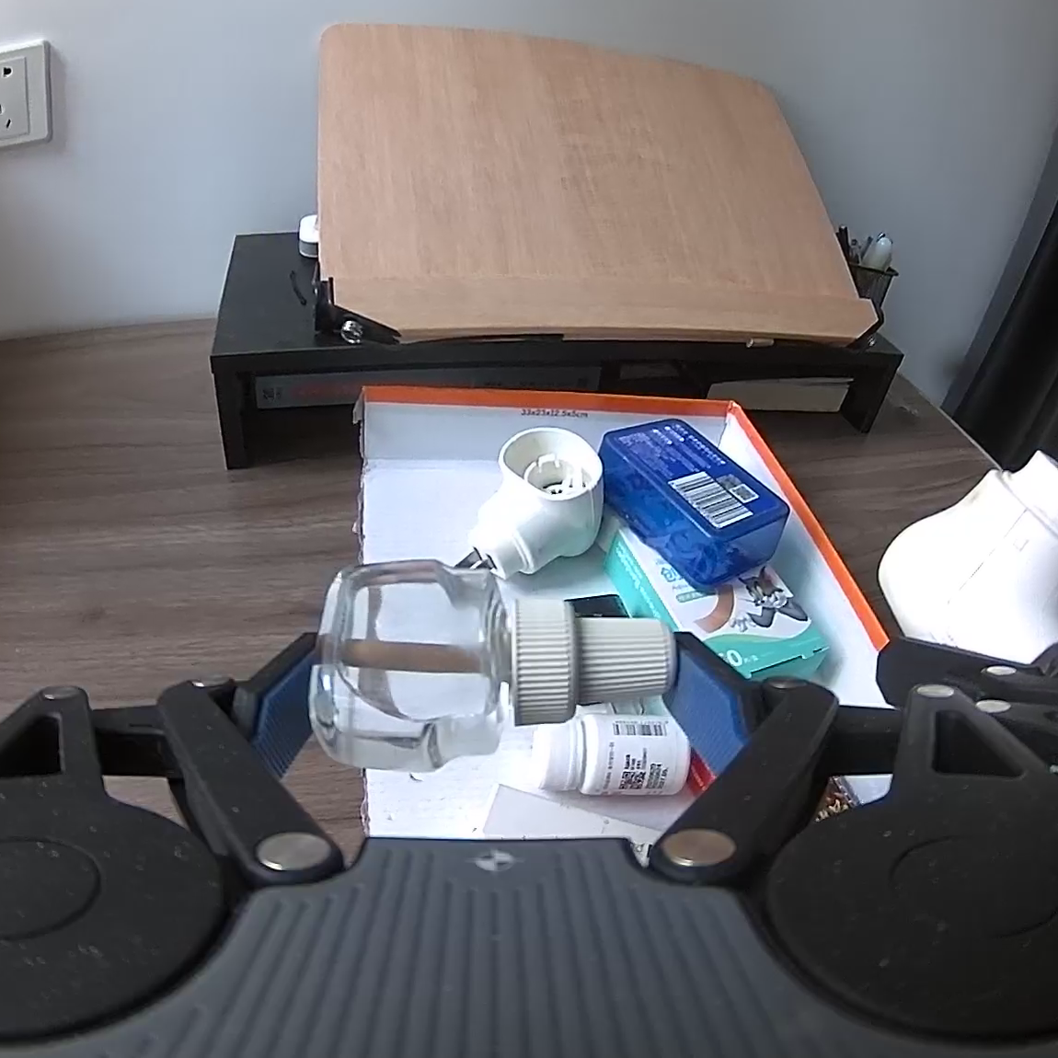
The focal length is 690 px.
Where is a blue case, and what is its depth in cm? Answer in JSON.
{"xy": [693, 503], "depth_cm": 30.4}
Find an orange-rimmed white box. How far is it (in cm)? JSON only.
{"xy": [432, 445], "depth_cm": 40.1}
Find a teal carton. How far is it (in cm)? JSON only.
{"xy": [754, 624], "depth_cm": 29.4}
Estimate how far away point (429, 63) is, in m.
0.42
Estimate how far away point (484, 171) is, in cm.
40.4
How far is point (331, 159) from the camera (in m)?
0.38
